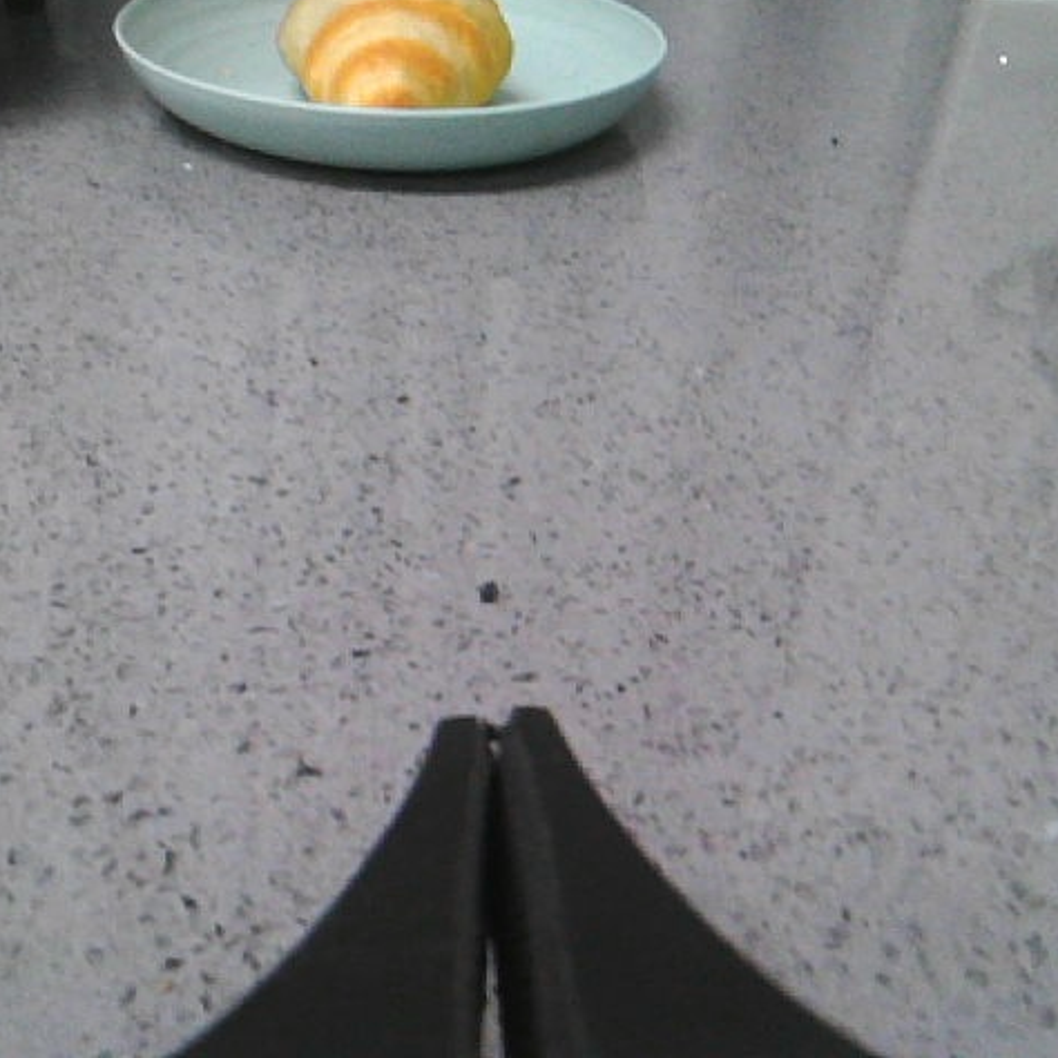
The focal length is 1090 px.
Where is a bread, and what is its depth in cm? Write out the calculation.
Location: (407, 47)
Edge pixels: (280, 46), (512, 46)
Size in pixels = 512 − 280 = 232 px
Actual size ≈ 8.4 cm
Distance = focal length × actual size ÷ size in pixels = 1090 × 8.4 ÷ 232 = 39.5 cm
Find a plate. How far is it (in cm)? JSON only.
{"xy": [197, 43], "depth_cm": 42.6}
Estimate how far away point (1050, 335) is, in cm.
29.3
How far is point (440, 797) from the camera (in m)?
0.094
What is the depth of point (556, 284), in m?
0.304
